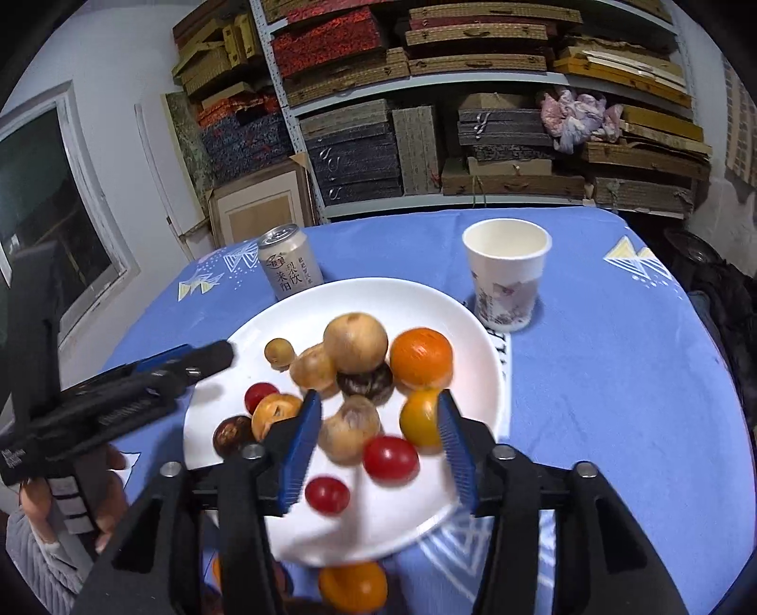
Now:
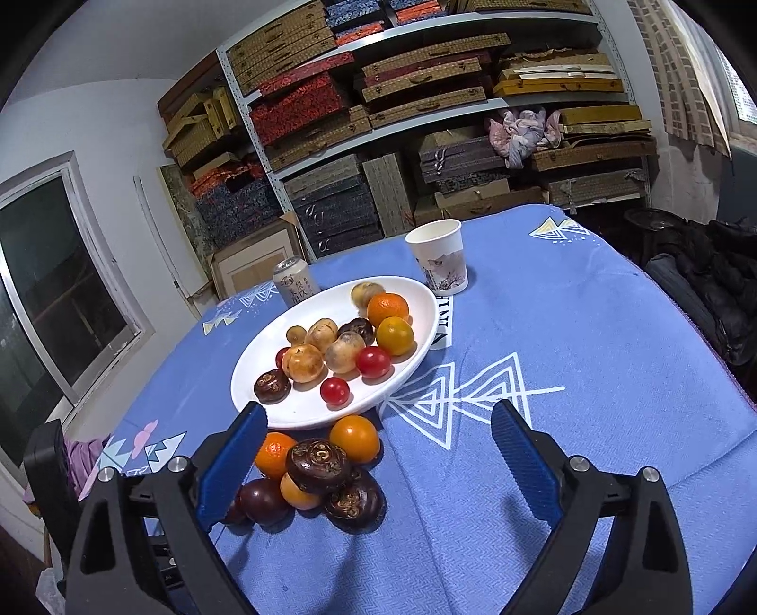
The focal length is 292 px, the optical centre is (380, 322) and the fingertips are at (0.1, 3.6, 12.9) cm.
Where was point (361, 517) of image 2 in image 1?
out of view
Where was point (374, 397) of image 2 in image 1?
[396, 547]
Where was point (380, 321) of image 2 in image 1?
[410, 380]
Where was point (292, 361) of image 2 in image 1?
[267, 428]
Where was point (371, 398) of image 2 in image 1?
[392, 548]
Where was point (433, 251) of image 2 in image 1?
[505, 274]
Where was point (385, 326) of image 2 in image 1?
[417, 408]
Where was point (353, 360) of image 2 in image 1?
[359, 453]
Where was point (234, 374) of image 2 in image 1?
[191, 405]
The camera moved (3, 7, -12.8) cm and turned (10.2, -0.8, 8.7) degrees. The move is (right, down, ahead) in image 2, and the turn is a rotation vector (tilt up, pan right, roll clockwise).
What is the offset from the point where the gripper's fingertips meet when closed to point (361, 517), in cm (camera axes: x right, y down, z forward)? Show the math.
Match in image 1: out of view, so can't triangulate
Estimated depth: about 15.5 cm
Right of the camera: about -1.2 cm
Down from the camera: about 12.4 cm
Offset = (right, down, depth) - fingertips = (-1.2, 12.4, 15.5) - (0.1, 3.6, 12.9) = (-1.3, 8.8, 2.6) cm
Is that point where the fingertips would close? no
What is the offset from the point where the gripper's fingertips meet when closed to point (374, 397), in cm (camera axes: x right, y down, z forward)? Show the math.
Match in image 1: (396, 547)
Lens distortion: too large to triangulate
Estimated depth: about 21.9 cm
Right of the camera = (x - centre x) * depth / focal length = (374 - 380) * 21.9 / 292 = -0.4 cm
Down from the camera = (y - centre y) * depth / focal length = (397 - 322) * 21.9 / 292 = 5.6 cm
Offset = (right, down, depth) - fingertips = (-0.4, 5.6, 21.9) - (0.1, 3.6, 12.9) = (-0.5, 2.0, 9.0) cm
Is that point where the fingertips would close? no
